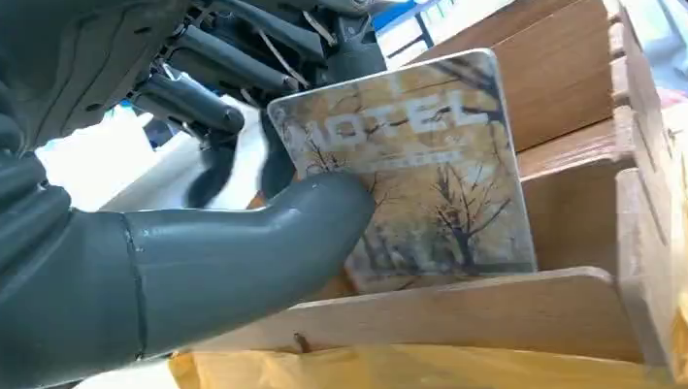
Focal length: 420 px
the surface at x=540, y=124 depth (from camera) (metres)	0.19
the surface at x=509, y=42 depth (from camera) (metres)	0.19
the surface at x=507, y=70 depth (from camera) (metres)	0.19
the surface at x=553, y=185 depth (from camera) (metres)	0.10
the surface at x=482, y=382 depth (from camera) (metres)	0.10
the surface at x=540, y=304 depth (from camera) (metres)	0.09
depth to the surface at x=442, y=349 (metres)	0.11
